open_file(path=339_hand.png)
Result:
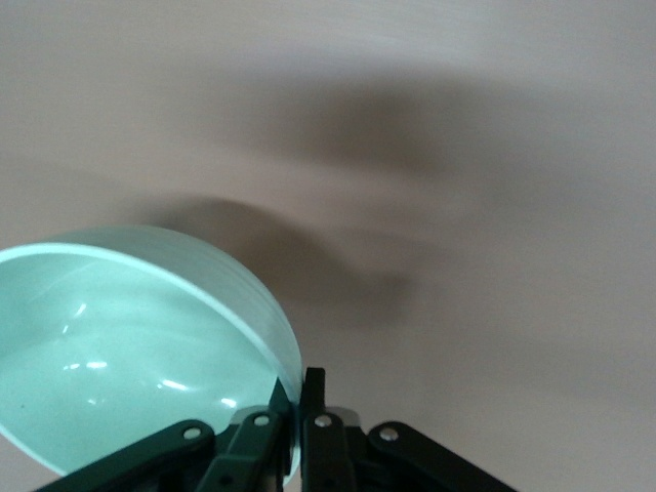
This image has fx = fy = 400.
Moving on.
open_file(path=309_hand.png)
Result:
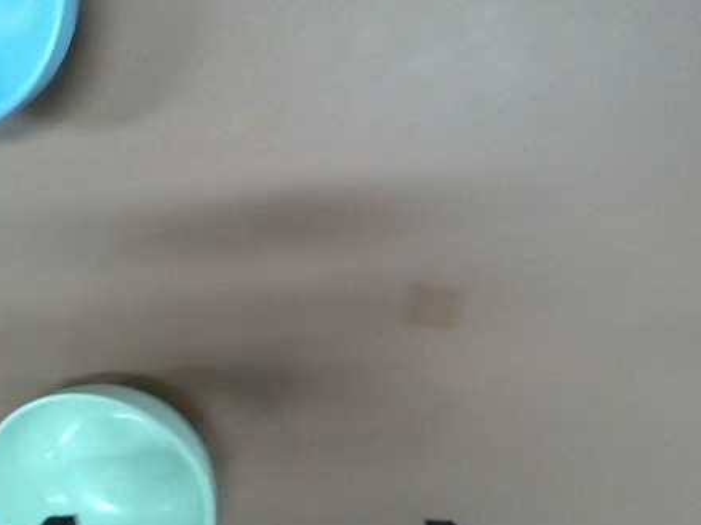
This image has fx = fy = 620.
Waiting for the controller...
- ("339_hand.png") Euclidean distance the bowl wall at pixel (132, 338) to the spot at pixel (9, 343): 44 mm.
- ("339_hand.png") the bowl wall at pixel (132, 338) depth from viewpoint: 178 mm.
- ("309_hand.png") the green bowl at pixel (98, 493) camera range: 349 mm.
